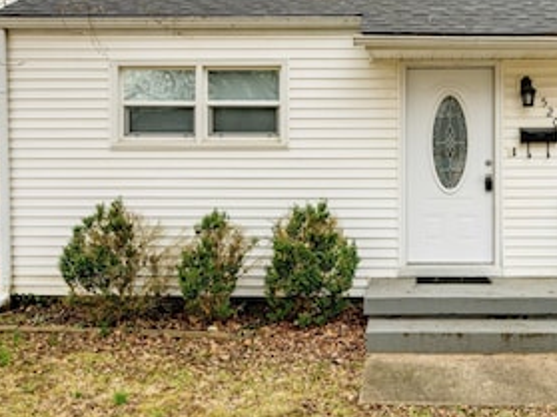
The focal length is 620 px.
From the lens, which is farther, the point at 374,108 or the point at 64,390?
the point at 374,108

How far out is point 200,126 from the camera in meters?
6.91

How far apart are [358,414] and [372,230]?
9.41 ft

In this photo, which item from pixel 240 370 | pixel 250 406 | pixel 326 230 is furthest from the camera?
pixel 326 230

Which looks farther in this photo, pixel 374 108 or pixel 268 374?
pixel 374 108

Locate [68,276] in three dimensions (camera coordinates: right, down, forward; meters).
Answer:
(-1.96, 0.65, 6.59)

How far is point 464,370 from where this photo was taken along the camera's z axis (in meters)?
4.62

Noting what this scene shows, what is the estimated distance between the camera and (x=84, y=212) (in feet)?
23.6

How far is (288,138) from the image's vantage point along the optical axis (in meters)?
6.72

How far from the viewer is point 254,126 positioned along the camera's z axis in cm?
687

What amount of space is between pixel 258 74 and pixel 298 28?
66 cm

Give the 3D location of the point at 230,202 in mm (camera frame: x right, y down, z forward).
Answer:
(-466, -71, 6869)

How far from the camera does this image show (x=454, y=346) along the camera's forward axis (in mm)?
5064

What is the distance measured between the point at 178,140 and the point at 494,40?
3.45 m

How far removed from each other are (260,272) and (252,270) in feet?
0.29

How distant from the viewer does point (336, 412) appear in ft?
13.2

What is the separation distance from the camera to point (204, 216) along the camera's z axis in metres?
6.86

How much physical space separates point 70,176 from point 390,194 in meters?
3.42

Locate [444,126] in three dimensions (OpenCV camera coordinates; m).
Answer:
(1.78, -0.88, 6.48)

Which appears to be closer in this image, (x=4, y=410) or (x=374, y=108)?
(x=4, y=410)

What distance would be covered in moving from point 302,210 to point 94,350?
7.33 ft

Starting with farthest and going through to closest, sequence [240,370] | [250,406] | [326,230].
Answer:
[326,230] → [240,370] → [250,406]

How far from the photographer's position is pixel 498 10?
642cm
